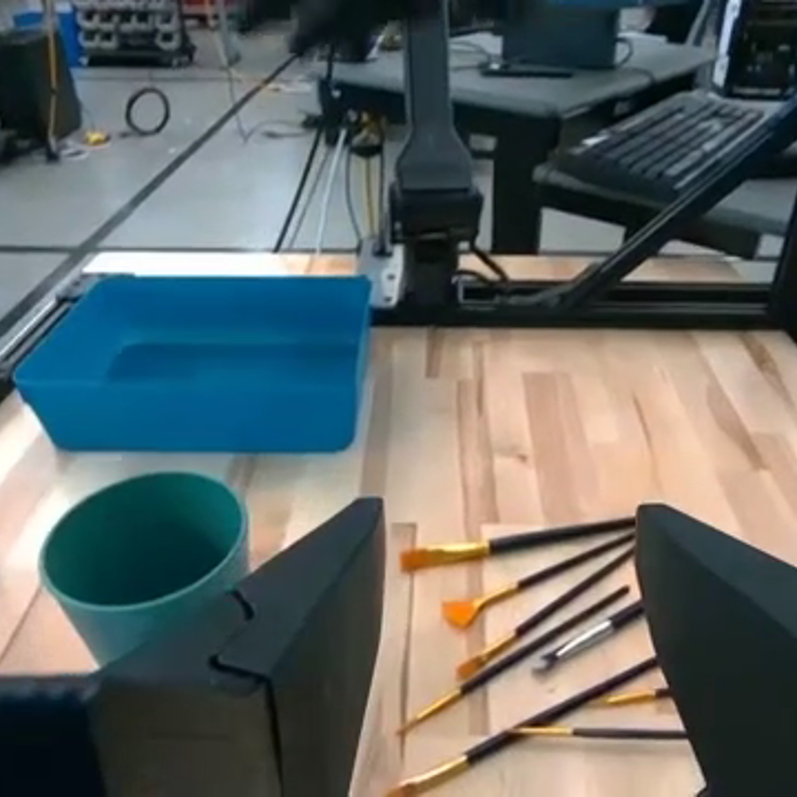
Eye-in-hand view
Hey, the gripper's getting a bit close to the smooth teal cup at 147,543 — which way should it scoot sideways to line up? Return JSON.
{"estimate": "left"}

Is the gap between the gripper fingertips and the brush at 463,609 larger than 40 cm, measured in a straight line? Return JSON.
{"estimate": false}

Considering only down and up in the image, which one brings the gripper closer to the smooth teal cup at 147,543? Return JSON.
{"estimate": "down"}

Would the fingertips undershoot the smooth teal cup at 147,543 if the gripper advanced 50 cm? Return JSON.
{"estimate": false}

